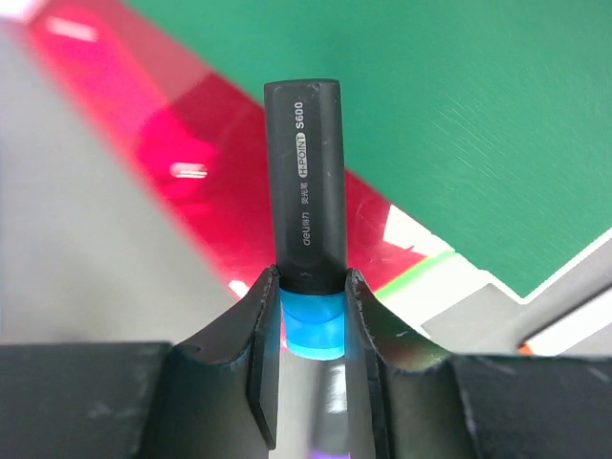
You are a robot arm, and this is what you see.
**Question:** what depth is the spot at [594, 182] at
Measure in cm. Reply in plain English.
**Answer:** Somewhere near 15.5 centimetres.

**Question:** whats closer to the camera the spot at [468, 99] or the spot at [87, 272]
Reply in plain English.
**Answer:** Pretty sure it's the spot at [468, 99].

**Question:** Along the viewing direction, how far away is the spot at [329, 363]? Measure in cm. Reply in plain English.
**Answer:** Somewhere near 21.2 centimetres.

